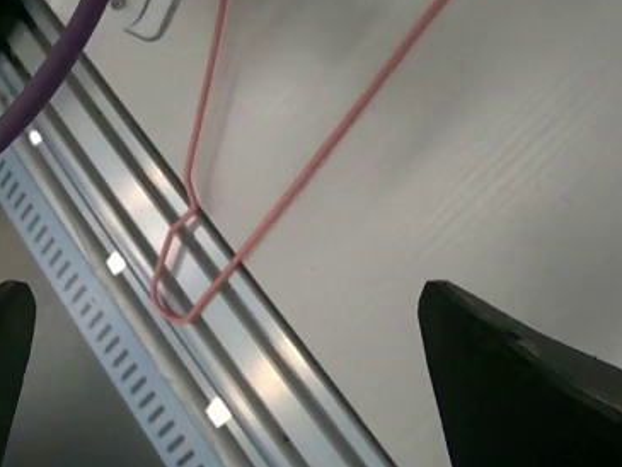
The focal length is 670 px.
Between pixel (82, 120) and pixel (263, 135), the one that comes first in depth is pixel (263, 135).
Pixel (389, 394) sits 36 centimetres from the camera.
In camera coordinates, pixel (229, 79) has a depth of 39 centimetres.
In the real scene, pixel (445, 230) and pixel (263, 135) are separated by 12 centimetres, point to point.
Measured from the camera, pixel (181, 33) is 40 centimetres away.
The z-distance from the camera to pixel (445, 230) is 34 centimetres.
